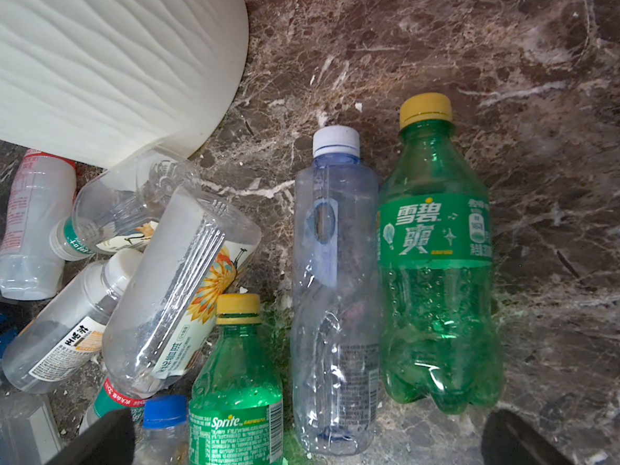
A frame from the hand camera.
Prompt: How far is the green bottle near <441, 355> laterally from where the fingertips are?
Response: 65 millimeters right.

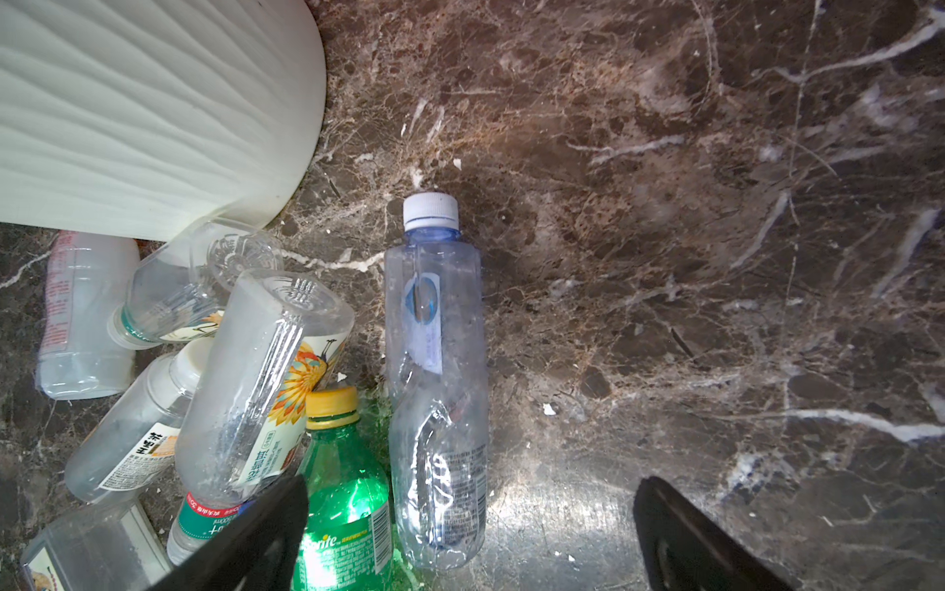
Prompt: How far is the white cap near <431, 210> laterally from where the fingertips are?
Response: 22 millimeters left.

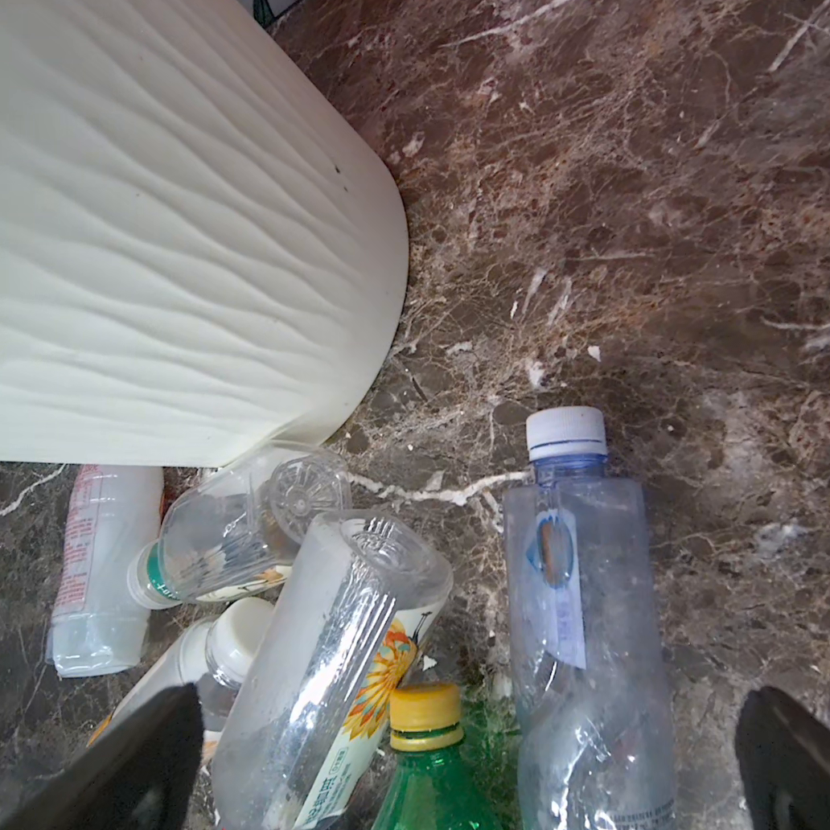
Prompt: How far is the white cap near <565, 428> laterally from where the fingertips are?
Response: 38 millimeters right.

